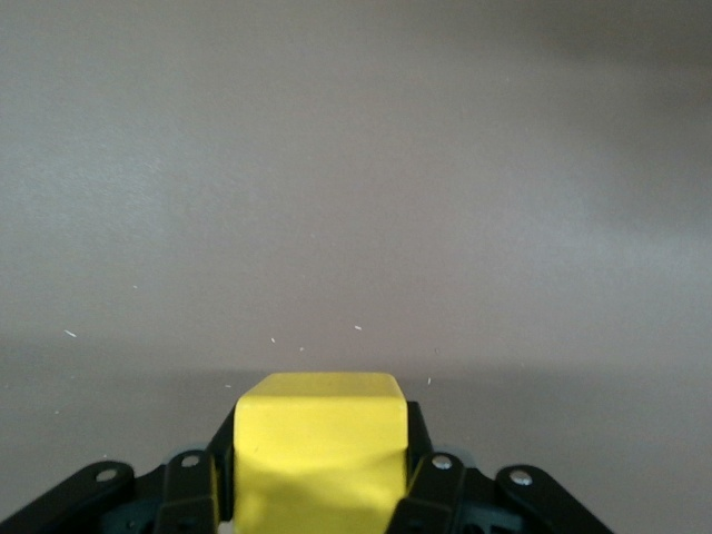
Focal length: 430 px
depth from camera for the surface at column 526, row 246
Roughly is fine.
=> ~25 cm
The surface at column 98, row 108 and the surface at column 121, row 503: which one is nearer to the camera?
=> the surface at column 121, row 503
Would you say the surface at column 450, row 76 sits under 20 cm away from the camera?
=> no
